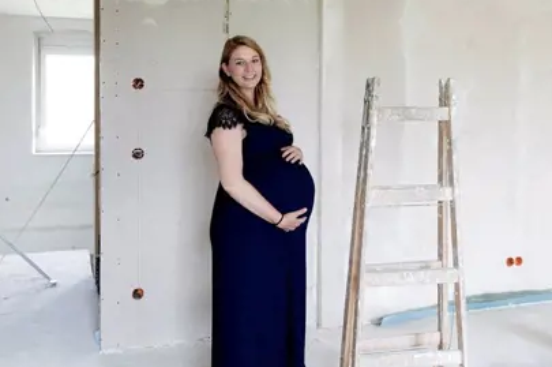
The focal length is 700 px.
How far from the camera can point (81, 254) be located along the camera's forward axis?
619cm

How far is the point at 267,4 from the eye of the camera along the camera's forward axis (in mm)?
3730

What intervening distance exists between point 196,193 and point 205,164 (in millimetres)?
156

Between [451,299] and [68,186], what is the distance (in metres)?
5.45

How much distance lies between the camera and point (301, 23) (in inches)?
150

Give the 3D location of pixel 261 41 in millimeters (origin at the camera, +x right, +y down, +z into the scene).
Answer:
(-78, -757, 3735)

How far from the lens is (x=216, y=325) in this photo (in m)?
2.53

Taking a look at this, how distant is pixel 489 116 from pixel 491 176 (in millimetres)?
375

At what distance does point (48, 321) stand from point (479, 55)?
9.92 feet

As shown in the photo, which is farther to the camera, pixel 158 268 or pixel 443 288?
pixel 158 268

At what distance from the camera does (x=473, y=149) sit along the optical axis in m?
4.27

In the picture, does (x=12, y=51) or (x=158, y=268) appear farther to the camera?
(x=12, y=51)

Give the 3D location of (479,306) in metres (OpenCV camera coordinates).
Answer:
(1.27, 0.77, 4.28)

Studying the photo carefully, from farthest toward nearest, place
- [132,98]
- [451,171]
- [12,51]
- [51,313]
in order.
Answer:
[12,51] → [51,313] → [132,98] → [451,171]

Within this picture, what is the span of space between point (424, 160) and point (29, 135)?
5.50m

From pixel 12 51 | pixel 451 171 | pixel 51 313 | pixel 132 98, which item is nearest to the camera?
pixel 451 171

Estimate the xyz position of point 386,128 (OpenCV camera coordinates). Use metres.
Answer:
(0.65, -0.32, 4.04)

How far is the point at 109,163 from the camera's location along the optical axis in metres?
3.52

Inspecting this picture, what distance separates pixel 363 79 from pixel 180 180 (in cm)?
119

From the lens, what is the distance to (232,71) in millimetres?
2535

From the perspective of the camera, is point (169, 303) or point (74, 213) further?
point (74, 213)

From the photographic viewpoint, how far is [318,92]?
12.7ft

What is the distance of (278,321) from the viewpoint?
2587 mm
